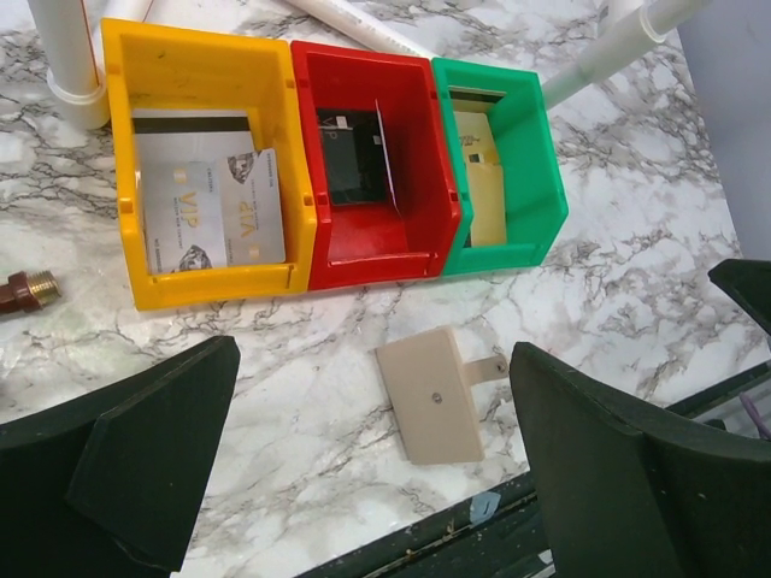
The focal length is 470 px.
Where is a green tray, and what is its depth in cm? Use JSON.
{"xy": [534, 193], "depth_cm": 45.7}
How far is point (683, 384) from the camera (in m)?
0.586
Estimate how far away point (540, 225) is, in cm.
45.4
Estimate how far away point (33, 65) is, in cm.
33.8
